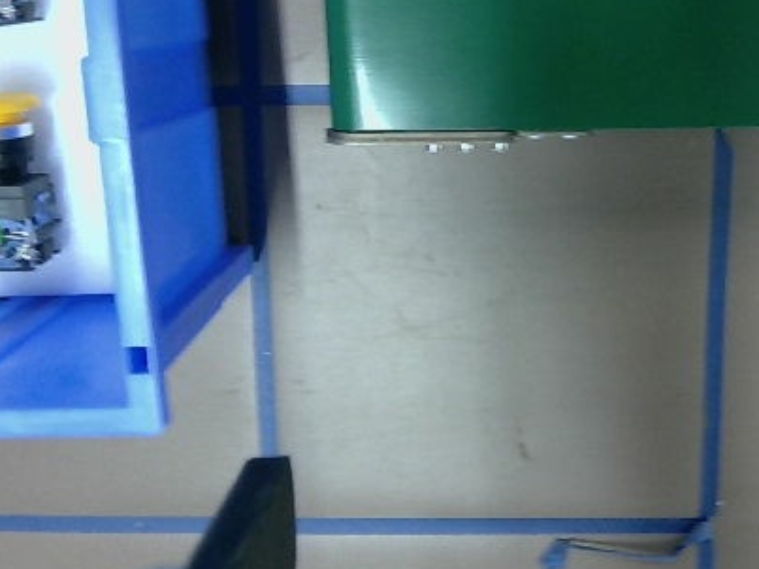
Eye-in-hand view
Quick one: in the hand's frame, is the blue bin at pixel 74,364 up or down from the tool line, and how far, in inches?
Move the gripper 1.9 in down.
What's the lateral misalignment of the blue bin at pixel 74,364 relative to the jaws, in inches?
7.4 in left, more or less.
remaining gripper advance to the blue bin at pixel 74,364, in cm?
18.9 cm forward.
